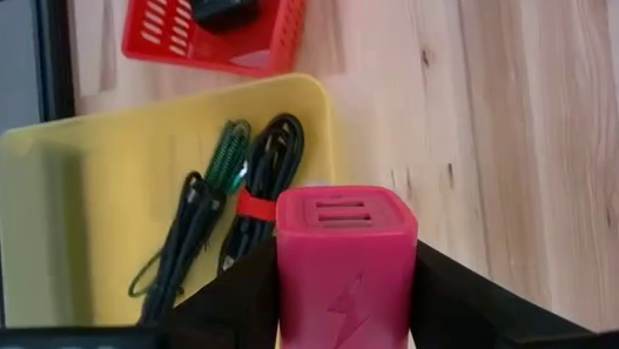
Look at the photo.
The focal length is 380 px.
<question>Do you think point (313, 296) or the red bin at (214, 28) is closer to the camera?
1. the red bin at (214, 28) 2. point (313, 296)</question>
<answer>2</answer>
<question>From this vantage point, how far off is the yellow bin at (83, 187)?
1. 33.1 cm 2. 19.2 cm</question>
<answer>1</answer>
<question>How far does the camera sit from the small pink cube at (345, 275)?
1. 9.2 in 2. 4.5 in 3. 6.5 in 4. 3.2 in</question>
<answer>4</answer>
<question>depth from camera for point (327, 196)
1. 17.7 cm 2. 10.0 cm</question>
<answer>2</answer>
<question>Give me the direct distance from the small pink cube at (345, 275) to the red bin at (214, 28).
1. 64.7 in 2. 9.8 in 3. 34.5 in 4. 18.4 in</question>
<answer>2</answer>
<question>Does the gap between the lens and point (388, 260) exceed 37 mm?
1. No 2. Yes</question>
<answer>2</answer>
